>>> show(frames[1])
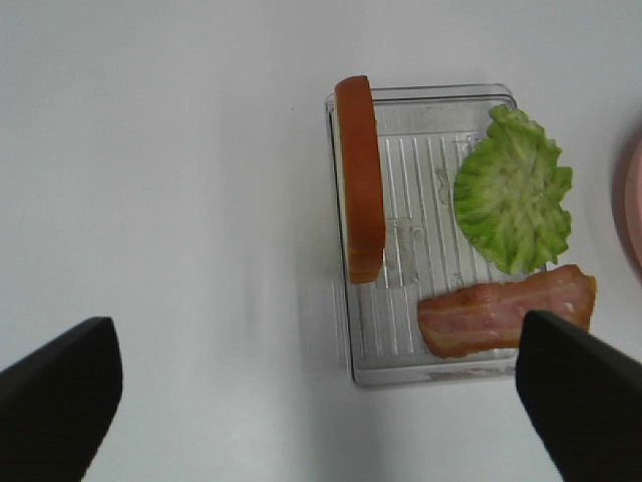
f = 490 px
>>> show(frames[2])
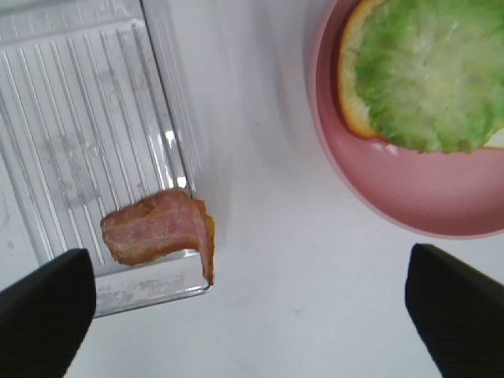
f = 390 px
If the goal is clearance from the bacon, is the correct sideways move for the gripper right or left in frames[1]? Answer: Left.
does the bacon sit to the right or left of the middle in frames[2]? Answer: Left.
